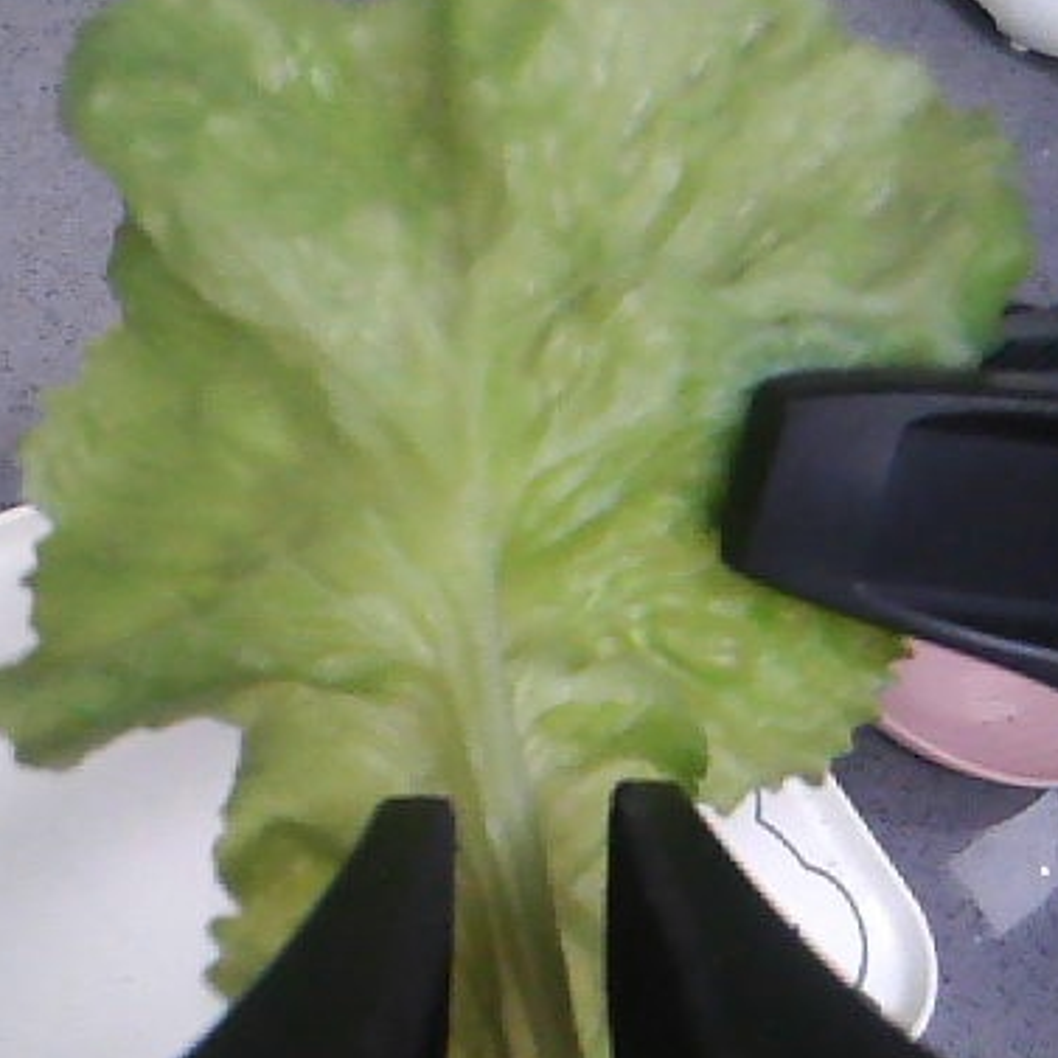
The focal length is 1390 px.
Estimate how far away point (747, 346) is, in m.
0.150
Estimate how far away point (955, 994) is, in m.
0.461
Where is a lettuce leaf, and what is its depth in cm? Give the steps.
Position in the image: (472, 248)
Edges: (38, 426), (871, 704)
Apparent size = sqrt((871 - 38)^2 + (704 - 426)^2) = 878 px
Actual size ≈ 9.5 cm
Distance = focal length * actual size / apparent size = 1390 * 9.5 / 878 = 15.0 cm
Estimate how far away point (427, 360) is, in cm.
14.1
